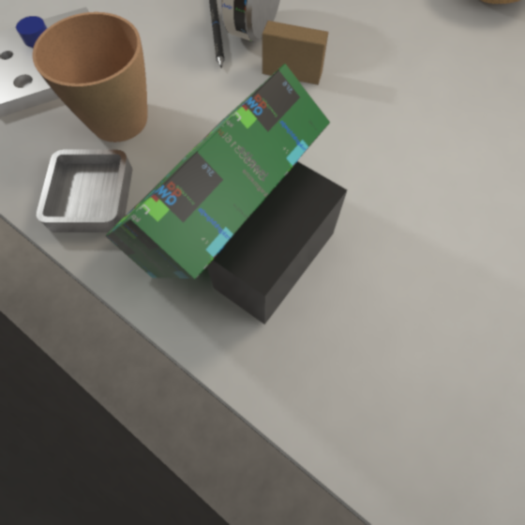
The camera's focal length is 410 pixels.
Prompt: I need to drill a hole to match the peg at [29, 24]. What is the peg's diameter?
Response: 2.9 cm

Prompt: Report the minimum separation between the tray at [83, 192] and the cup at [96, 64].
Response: 1.9 cm

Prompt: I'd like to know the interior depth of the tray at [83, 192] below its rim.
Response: 1.3 cm

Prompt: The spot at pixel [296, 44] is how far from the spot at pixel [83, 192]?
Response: 24.1 cm

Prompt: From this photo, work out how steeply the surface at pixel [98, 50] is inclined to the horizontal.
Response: 80 deg

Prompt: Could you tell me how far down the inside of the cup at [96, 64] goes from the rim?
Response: 7.9 cm

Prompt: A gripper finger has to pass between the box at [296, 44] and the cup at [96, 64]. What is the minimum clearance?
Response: 11.5 cm

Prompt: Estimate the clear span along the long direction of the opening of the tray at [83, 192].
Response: 6.5 cm

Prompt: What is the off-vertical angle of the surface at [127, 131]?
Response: 14 deg

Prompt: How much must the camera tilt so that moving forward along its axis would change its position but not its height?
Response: 66 deg

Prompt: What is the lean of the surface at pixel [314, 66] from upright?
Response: 0 deg

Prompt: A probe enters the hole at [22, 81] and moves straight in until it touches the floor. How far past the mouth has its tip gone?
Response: 0.7 cm

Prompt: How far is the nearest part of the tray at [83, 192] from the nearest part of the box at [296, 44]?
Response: 17.0 cm

